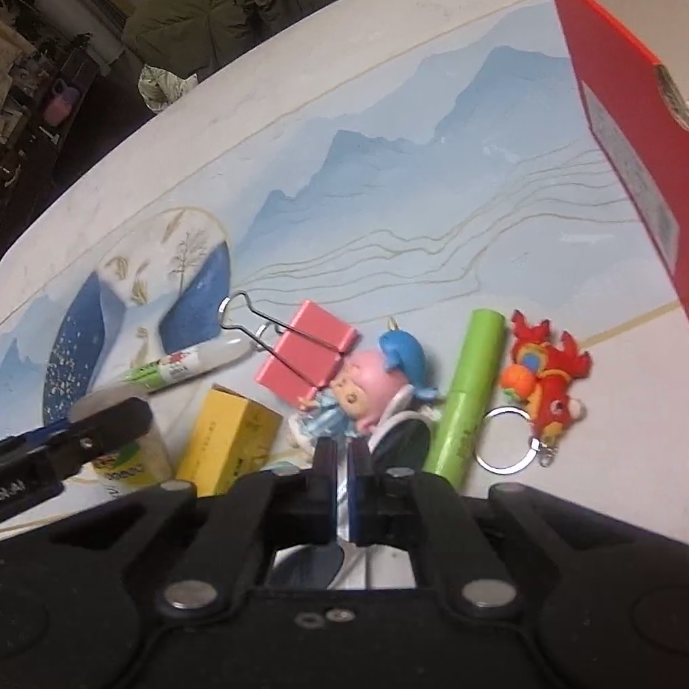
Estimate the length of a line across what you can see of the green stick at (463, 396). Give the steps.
Actual size ≈ 2.0 cm
Edges: (447, 392), (490, 404)
Size in the image = √((490 - 447)² + (404 - 392)²) = 45 px
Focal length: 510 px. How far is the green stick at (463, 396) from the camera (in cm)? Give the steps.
Distance from the camera = focal length · actual size / size in the image = 510 · 2.0 / 45 = 22.7 cm
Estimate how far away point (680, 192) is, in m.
0.144
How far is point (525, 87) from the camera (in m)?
0.291
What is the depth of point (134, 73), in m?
3.284
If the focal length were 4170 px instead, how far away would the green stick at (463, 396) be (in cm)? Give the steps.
Distance from the camera = focal length · actual size / size in the image = 4170 · 2.0 / 45 = 185.3 cm
